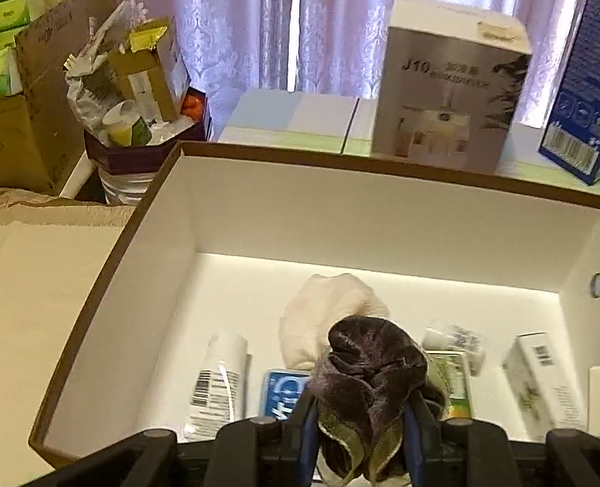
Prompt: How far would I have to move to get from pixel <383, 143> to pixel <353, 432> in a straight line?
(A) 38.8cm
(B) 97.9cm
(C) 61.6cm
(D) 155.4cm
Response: A

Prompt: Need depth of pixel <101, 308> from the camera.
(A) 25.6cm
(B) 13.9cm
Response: A

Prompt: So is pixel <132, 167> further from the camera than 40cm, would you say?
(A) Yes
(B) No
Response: A

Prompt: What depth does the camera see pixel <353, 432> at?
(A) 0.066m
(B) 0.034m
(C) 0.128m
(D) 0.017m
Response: C

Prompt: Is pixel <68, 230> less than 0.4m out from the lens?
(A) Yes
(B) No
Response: B

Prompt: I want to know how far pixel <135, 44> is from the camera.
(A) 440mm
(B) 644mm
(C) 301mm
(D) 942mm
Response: D

